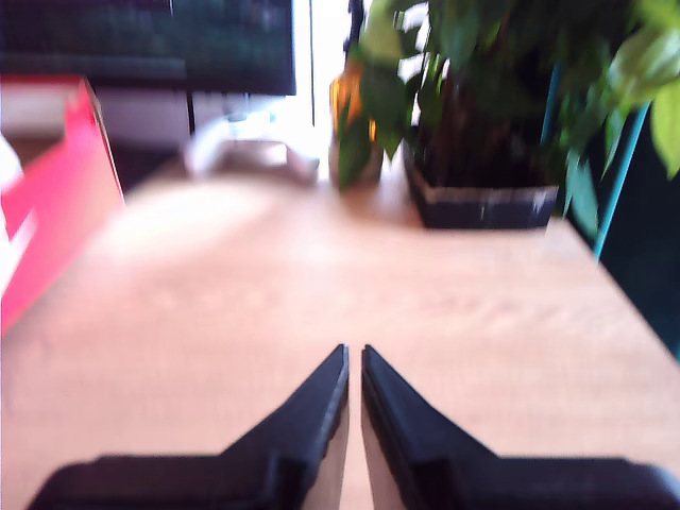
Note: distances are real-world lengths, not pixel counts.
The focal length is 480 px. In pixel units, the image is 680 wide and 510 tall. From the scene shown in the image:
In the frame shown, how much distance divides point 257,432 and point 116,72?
442 millimetres

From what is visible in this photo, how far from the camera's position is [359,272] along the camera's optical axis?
1.299 ft

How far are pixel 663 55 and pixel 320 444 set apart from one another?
0.354 metres

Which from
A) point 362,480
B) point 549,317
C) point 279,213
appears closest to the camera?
point 362,480

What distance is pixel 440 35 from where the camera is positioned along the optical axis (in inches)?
13.96

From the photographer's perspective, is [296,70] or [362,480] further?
[296,70]

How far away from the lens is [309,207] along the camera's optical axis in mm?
494

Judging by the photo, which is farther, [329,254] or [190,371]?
[329,254]

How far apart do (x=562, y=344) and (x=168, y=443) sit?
25.3cm

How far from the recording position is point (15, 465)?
9.73 inches

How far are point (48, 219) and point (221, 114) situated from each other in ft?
0.930

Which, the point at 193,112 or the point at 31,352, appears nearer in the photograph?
the point at 31,352

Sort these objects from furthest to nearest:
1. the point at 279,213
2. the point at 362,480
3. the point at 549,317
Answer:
the point at 279,213 → the point at 549,317 → the point at 362,480

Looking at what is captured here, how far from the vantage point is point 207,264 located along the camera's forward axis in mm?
405

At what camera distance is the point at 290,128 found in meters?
0.573

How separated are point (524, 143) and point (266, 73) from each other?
0.263m

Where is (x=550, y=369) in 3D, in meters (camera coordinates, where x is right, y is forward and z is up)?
(0.129, 0.307, -0.072)

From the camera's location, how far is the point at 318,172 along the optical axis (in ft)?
1.861

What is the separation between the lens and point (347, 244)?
43.3 cm

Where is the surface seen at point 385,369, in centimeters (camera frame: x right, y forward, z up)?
(0.9, 11.3, -2.7)

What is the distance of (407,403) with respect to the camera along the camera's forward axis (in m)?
0.096

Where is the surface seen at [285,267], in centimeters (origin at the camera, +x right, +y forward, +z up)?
(-5.1, 40.3, -1.0)

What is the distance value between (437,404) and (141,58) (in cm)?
37.6
